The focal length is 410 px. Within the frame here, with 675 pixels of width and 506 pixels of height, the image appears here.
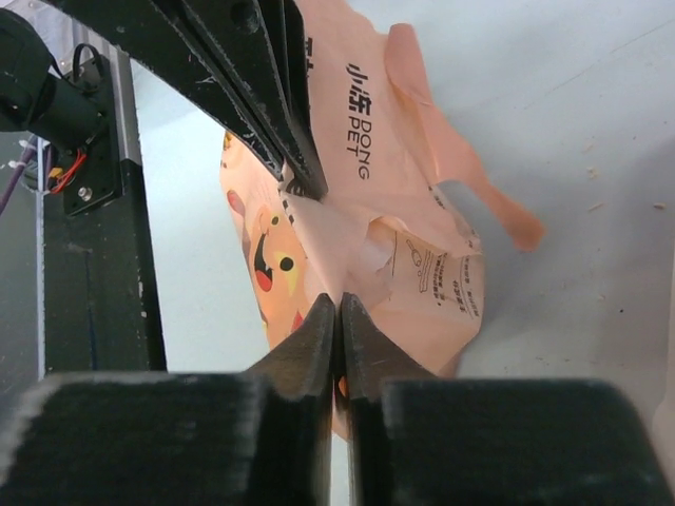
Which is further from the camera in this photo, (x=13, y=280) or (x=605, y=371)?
(x=13, y=280)

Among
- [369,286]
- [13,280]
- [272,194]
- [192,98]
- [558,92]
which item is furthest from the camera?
[13,280]

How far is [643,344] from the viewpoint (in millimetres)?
248

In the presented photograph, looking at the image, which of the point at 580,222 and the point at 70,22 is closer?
the point at 580,222

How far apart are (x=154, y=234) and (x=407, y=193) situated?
290mm

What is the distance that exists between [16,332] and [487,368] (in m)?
0.461

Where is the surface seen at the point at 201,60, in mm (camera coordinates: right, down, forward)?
(-43, -60, 127)

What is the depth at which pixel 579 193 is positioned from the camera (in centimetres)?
28.3

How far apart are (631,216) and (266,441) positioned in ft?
1.015

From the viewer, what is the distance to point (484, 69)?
332mm

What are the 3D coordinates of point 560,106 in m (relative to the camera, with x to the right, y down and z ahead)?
(0.162, -0.111, 0.304)

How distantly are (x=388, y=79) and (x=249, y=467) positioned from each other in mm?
231

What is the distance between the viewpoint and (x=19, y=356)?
41.3cm

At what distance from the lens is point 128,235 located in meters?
0.406

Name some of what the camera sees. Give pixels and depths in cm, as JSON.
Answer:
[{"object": "bag", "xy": [421, 242], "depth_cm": 18.9}]

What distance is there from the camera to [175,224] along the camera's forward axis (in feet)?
1.300

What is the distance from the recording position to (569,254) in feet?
0.904

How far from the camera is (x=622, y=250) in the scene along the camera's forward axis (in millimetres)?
265
